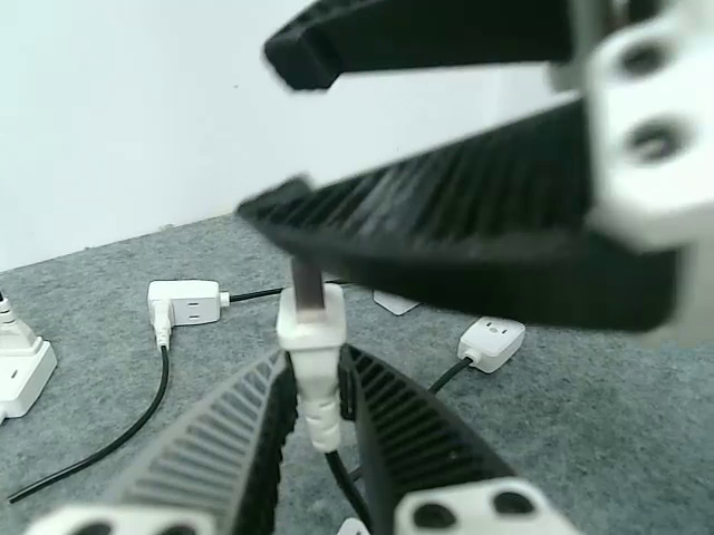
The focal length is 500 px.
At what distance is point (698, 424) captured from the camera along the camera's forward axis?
322 mm

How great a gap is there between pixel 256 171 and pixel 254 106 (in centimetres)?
6.8

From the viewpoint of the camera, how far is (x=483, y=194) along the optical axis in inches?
2.48

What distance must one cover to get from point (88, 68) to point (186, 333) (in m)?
0.226

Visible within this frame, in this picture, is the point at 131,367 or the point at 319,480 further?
the point at 131,367

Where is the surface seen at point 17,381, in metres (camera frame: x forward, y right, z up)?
(0.294, -0.197, -0.066)

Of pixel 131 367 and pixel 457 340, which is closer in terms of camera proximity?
pixel 131 367

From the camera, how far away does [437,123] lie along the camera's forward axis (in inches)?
27.10

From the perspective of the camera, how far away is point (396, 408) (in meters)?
0.099

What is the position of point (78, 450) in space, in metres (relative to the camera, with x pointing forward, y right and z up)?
(0.278, -0.152, -0.100)

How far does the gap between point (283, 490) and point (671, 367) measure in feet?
0.953

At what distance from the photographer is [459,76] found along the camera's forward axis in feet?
2.215

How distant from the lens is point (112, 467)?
0.886 ft

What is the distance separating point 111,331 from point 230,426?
1.017 feet

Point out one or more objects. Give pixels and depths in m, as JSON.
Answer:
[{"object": "held plug", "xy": [310, 340], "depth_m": 0.115}]

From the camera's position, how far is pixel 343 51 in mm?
111

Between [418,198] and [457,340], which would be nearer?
[418,198]

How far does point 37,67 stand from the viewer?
1.235 ft
